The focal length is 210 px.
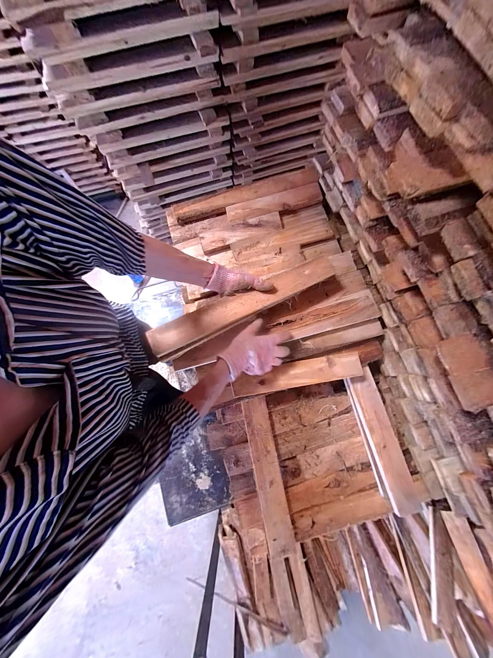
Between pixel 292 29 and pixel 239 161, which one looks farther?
pixel 239 161

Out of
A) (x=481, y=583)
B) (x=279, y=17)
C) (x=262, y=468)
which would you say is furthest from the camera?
(x=481, y=583)

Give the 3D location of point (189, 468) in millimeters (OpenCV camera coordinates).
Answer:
(-307, 756, 1152)

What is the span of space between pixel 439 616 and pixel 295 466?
79.7cm

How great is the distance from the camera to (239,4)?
0.559m

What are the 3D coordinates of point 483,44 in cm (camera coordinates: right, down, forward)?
(26.3, -31.6, 23.6)

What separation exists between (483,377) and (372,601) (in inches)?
50.39

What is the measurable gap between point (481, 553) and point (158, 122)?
188.9 centimetres

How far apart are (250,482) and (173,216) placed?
81.2 cm

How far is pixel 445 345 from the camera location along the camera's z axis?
1.284ft

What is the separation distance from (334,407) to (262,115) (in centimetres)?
110.8

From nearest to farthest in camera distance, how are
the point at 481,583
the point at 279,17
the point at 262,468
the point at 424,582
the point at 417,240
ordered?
the point at 417,240 < the point at 262,468 < the point at 279,17 < the point at 481,583 < the point at 424,582

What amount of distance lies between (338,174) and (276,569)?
60.92 inches

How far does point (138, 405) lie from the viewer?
509mm

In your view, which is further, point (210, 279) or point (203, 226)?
point (203, 226)

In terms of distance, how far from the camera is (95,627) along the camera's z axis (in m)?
1.529

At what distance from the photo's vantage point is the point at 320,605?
104.4cm

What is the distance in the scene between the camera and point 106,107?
68.9 cm

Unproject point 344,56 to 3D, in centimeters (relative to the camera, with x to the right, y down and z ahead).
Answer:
(20.6, -56.9, 44.5)

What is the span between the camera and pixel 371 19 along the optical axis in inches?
14.65

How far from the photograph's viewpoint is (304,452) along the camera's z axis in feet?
1.912

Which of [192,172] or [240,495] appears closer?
[240,495]

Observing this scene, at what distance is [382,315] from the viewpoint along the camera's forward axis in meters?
0.566
